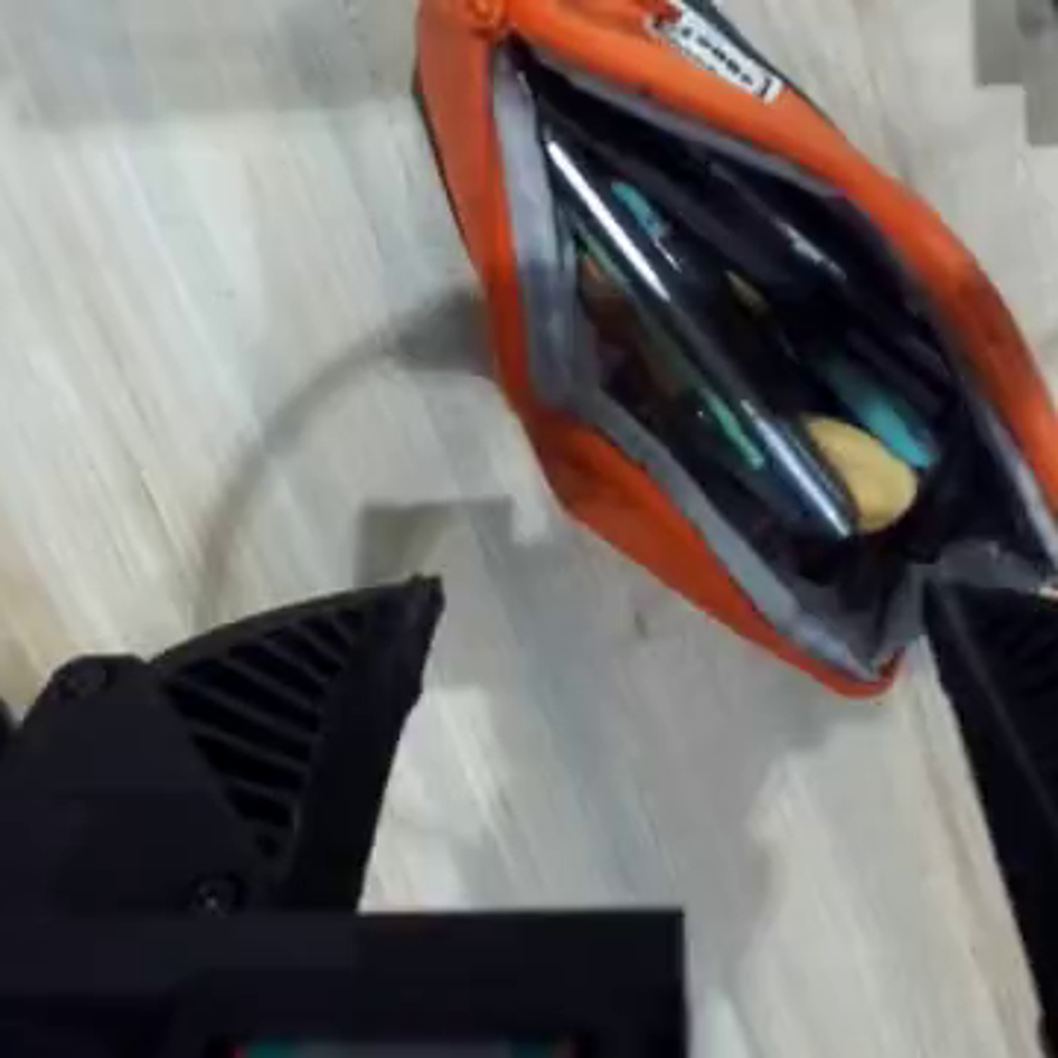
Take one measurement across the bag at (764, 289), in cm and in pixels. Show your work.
Real span ≈ 10.9 cm
Edge pixels: (518, 413), (930, 206)
Apparent span = √((930 - 518)² + (413 - 206)²) = 461 px
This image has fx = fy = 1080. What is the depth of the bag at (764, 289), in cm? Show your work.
Distance from the camera = focal length · real span / apparent span = 1080 · 10.9 / 461 = 25.5 cm
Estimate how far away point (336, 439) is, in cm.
32.9
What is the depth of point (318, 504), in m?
0.333
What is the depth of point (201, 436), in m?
0.326
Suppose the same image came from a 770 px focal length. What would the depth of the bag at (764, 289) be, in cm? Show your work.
Distance from the camera = focal length · real span / apparent span = 770 · 10.9 / 461 = 18.2 cm
